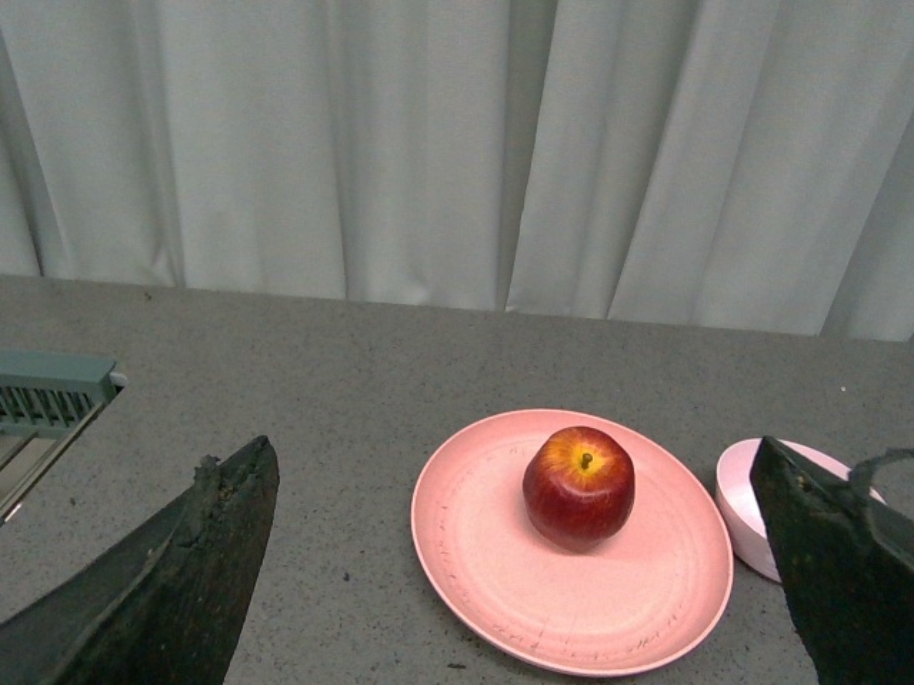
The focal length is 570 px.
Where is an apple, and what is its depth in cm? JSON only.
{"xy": [579, 477], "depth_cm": 38.5}
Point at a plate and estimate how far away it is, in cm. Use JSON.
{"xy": [623, 607], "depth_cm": 38.2}
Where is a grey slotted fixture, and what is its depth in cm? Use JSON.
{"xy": [54, 393], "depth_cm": 58.2}
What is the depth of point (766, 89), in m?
0.56
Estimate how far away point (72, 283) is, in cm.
73.5
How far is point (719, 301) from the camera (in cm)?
69.6
